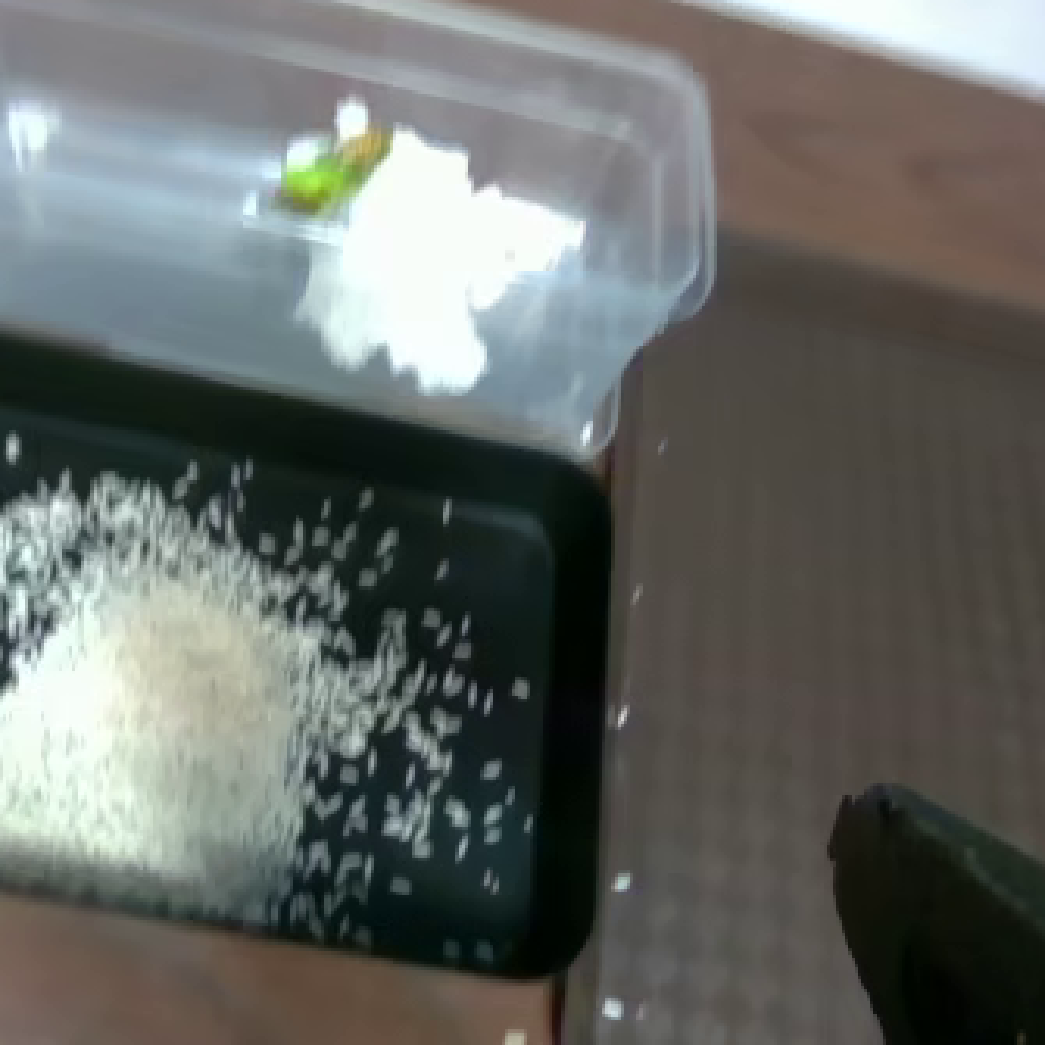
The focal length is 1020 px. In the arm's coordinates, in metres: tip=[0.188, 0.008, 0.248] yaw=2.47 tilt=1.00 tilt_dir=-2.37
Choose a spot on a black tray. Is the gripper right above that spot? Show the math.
Black tray: at (104, 416)
Spot straight below the gripper: (242, 1005)
Offset right in the picture ≈ -0.071 m
Offset up in the picture ≈ 0.204 m
Picture right, in the arm's axes = (cos(yaw), sin(yaw)) = (cos(2.47), sin(2.47)) = (-0.783, 0.622)
Picture up, in the arm's axes = (-sin(yaw), cos(yaw)) = (-0.622, -0.783)
Move = offset right × picture right + offset up × picture up = -0.071 × (-0.783, 0.622) + 0.204 × (-0.622, -0.783) = (-0.071, -0.204) m
New position = tip + move = (0.188, 0.008) + (-0.071, -0.204) = (0.117, -0.196) m
Length of the move = √((-0.071)² + (-0.204)²) = 0.216 m
Lined up (within 0.02 m)? 0.216 ≥ 0.02, so no
